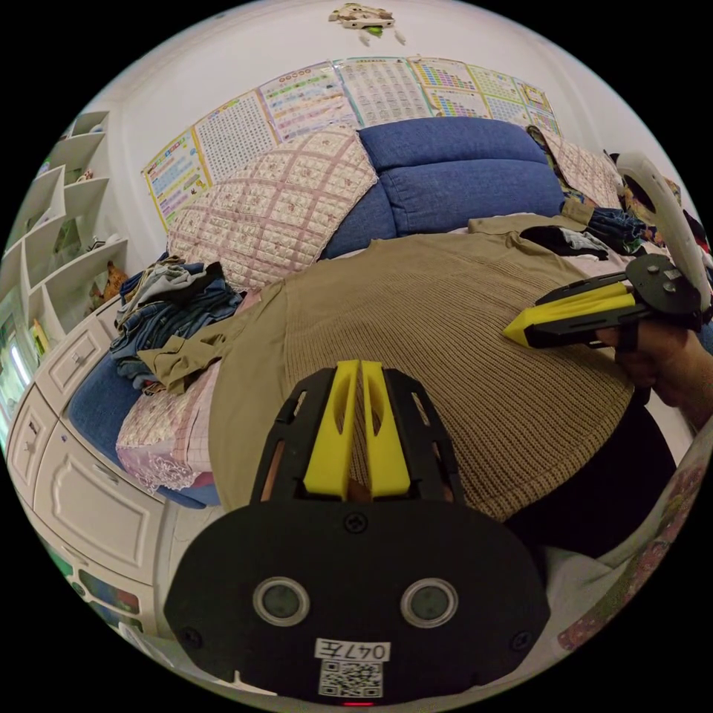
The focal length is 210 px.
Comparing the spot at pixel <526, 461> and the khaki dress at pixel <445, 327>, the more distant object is the khaki dress at pixel <445, 327>.
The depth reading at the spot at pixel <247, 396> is 37.6 centimeters.
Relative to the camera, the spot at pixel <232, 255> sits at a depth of 92.8 centimeters.
